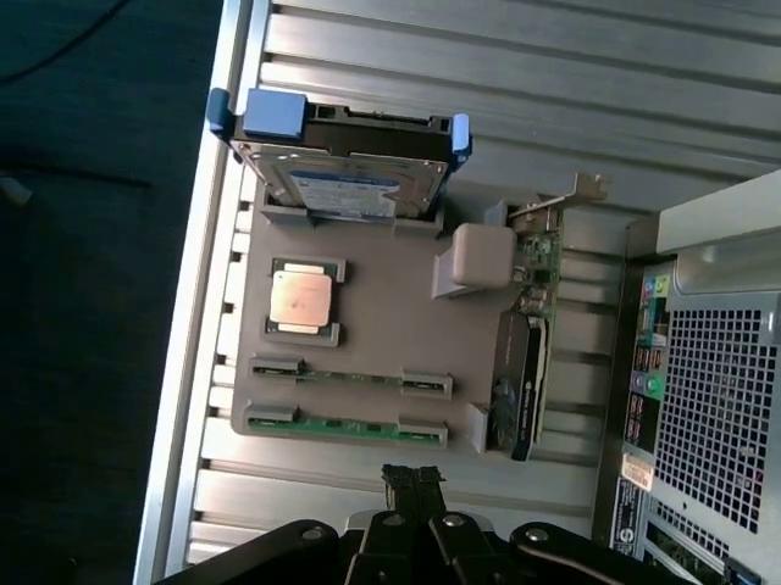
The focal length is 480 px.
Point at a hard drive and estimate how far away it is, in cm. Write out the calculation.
Pixel: (332, 161)
Edges: (230, 145), (451, 173)
Size in the image = sqrt((451 - 230)^2 + (173 - 145)^2) = 223 px
Actual size: about 10.6 cm
Distance from the camera = focal length * actual size / size in the image = 480 * 10.6 / 223 = 22.8 cm
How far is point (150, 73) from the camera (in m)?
1.241
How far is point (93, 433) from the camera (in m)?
1.182
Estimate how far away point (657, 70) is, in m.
0.386
